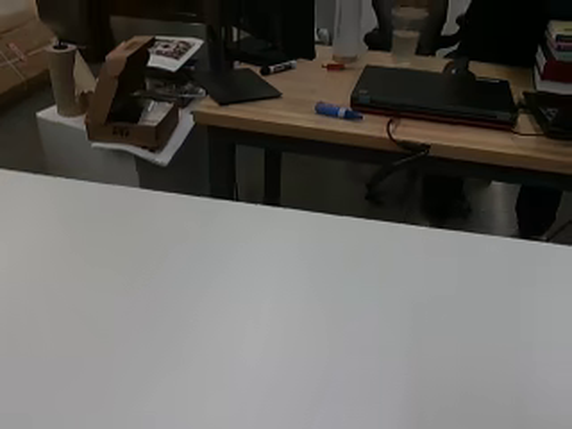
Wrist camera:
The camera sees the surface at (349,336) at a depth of 20.5 in.
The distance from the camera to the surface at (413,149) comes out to 45.2 in.
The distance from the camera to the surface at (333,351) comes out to 19.9 in.
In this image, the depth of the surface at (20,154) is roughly 103.5 in.
